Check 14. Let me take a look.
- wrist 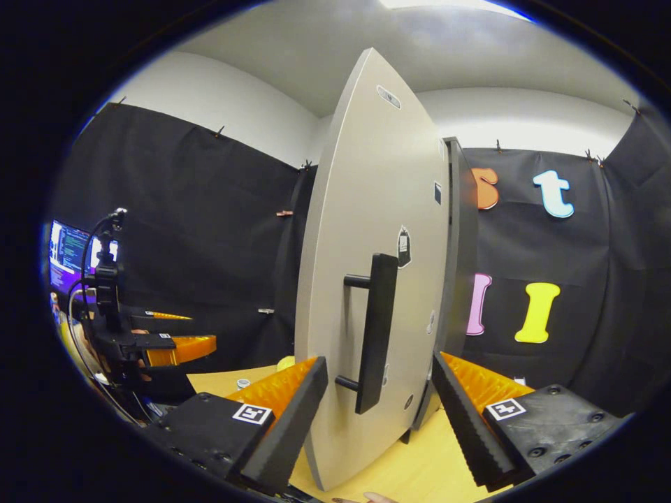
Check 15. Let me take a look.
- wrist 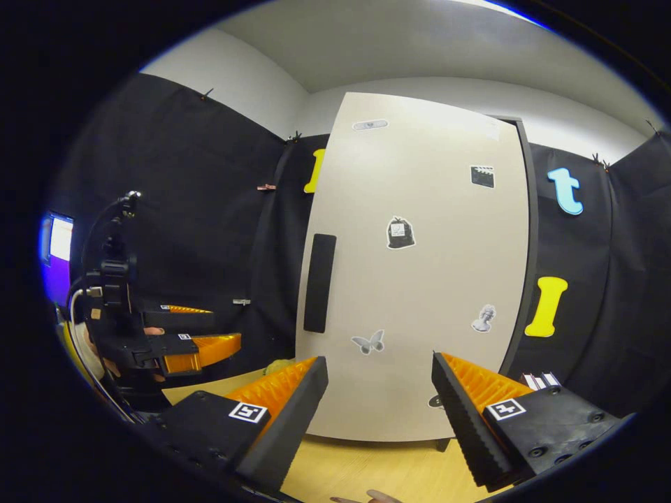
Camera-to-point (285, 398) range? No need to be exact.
0.1 metres
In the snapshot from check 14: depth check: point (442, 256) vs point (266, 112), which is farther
point (266, 112)
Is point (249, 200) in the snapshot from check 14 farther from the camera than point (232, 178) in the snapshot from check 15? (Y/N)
Y
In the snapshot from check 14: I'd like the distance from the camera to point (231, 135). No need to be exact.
1.3 metres
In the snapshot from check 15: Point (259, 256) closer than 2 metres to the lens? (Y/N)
Y
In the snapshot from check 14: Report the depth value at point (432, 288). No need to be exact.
0.3 metres
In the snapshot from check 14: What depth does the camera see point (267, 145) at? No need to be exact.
1.5 metres
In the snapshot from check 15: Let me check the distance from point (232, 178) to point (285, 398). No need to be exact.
1.1 metres
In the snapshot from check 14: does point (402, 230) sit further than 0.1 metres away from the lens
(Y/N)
Y
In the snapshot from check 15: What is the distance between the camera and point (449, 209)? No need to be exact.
0.3 metres
